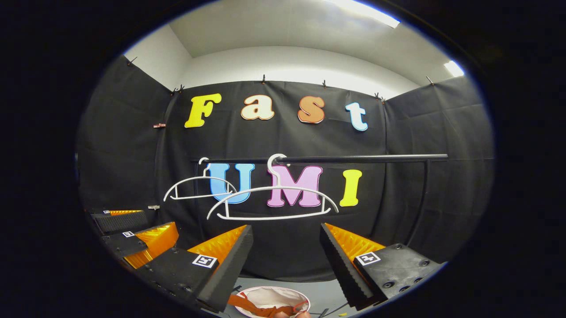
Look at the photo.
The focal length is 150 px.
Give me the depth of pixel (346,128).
Approximately 97.3 cm.

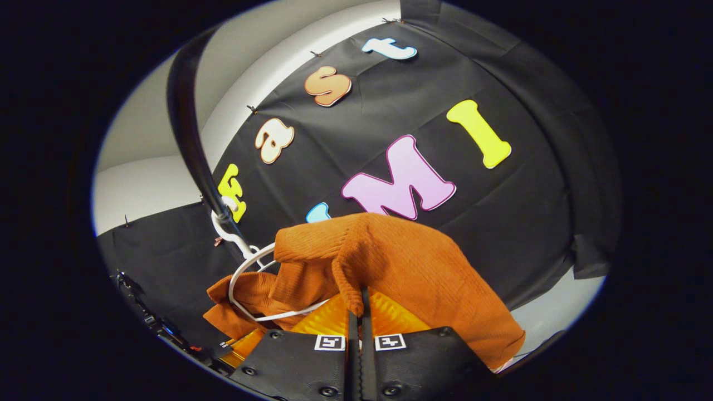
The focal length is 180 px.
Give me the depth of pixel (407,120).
Approximately 56.6 cm.

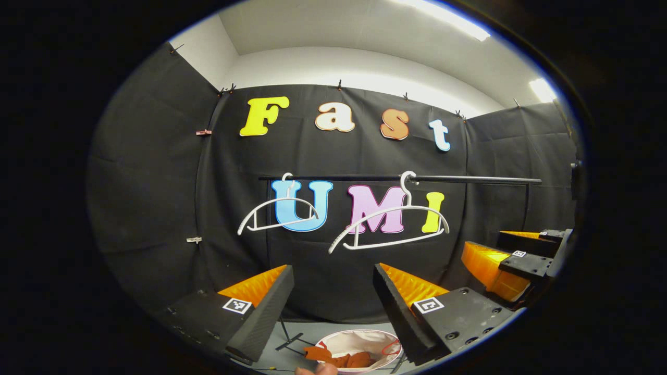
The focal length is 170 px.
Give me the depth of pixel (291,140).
Approximately 88.1 cm.

